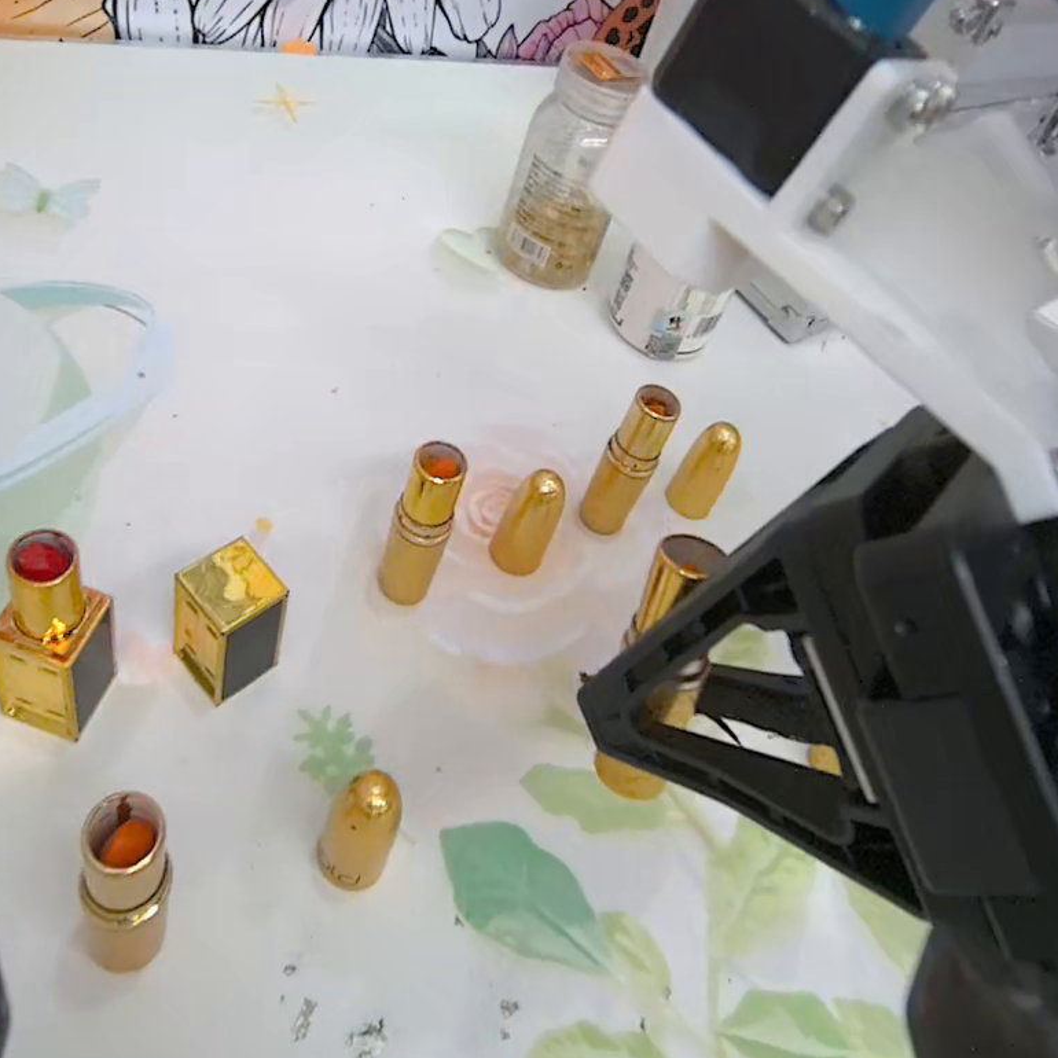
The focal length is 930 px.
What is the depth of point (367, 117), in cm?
51.5
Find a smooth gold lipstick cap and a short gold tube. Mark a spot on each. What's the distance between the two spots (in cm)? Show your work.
Smooth gold lipstick cap: pixel (520, 542), depth ~ 32.6 cm
Short gold tube: pixel (419, 531), depth ~ 28.8 cm
Gap across the image ~ 3.4 cm
Depth gap = 32.6 - 28.8 = 3.8 cm
Straight-line distance = sqrt(gap across the image**2 + depth gap**2) = sqrt(3.4**2 + 3.8**2) = 5.1 cm
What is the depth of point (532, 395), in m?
0.400
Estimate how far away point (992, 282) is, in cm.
14.0
